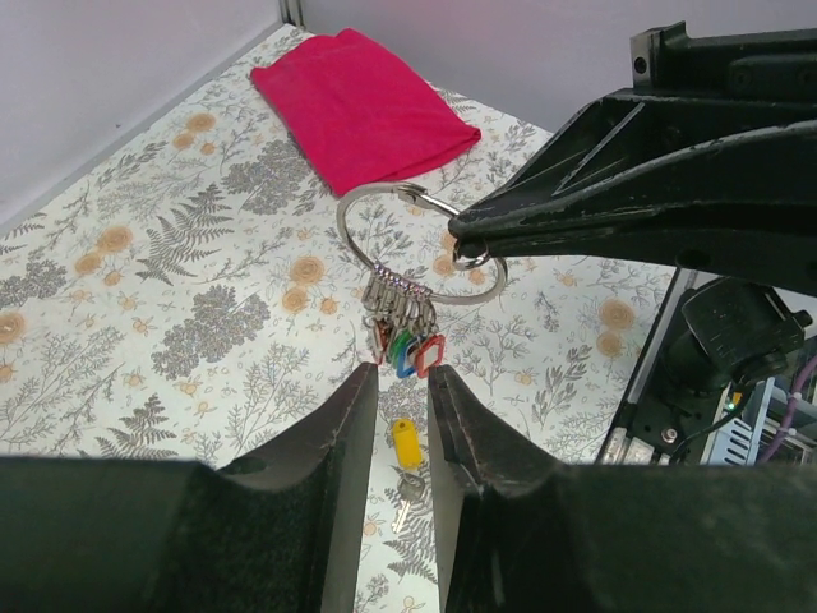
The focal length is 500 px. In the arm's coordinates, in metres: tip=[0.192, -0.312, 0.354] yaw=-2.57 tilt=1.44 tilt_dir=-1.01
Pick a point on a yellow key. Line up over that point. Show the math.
Yellow key: pixel (406, 441)
Where the gripper would land: (386, 538)
Error right in the picture ≈ 0.017 m
Error up in the picture ≈ 0.085 m
Picture right, in the arm's axes = (cos(yaw), sin(yaw)) = (cos(-2.57), sin(-2.57)) = (-0.841, -0.541)
Picture up, in the arm's axes = (-sin(yaw), cos(yaw)) = (0.541, -0.841)
Move = error right × picture right + error up × picture up = 0.017 × (-0.841, -0.541) + 0.085 × (0.541, -0.841) = (0.032, -0.081) m
New position = tip + move = (0.192, -0.312) + (0.032, -0.081) = (0.224, -0.393) m
Length of the move = √(0.032² + (-0.081)²) = 0.087 m
Already lined up (within 0.02 m)? 0.087 ≥ 0.02, so no
